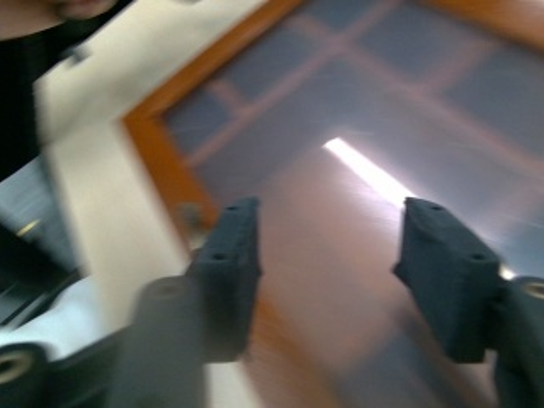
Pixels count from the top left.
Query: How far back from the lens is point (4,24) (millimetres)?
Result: 290mm
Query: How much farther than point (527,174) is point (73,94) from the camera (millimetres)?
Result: 198mm
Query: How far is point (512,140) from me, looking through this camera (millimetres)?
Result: 184mm
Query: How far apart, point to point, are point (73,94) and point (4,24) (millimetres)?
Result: 87mm
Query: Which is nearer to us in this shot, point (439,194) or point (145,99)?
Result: point (439,194)
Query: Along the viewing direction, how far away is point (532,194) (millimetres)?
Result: 169mm
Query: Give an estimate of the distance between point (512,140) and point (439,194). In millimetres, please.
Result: 49mm
